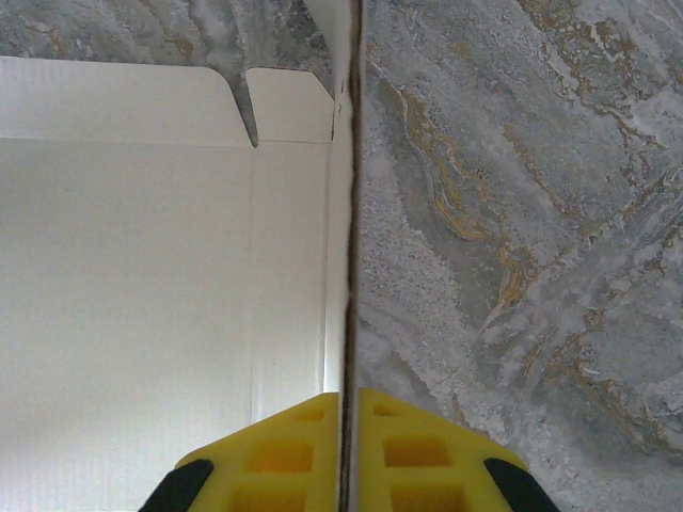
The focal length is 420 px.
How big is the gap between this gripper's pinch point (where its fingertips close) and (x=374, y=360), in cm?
12.6

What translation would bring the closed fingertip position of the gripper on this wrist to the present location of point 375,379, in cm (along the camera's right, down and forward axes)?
(1.6, 2.9, 12.4)

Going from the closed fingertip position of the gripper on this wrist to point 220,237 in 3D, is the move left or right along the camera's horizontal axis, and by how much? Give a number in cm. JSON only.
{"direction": "left", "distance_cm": 6.3}

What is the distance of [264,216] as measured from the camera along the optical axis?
0.211m

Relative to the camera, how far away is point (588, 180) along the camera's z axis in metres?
0.222

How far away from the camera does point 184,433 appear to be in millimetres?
212

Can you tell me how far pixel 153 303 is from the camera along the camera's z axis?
0.209 m

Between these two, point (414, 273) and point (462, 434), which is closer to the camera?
point (462, 434)

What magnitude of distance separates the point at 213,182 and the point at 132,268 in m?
0.059

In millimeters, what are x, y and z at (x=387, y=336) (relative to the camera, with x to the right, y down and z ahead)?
(23, 42, 218)

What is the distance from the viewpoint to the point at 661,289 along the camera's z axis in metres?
0.227

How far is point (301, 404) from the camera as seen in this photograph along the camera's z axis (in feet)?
0.277

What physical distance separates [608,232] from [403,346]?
12.7cm

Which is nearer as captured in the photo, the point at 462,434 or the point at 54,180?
the point at 462,434

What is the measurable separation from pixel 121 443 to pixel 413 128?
22.0 centimetres

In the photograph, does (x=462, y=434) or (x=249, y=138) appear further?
(x=249, y=138)

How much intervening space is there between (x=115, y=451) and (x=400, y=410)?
0.194 metres

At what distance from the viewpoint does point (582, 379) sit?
226mm

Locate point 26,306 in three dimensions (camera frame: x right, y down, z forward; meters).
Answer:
(-0.157, 0.025, 0.204)

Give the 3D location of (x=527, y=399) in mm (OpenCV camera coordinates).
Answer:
(100, 77, 224)

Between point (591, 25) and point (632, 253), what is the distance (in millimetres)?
124

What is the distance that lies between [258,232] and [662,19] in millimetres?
243

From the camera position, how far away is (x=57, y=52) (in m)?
0.202

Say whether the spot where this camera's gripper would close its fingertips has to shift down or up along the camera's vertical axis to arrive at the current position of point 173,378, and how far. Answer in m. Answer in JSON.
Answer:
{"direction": "down", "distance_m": 0.026}

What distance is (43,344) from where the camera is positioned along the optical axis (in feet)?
0.674
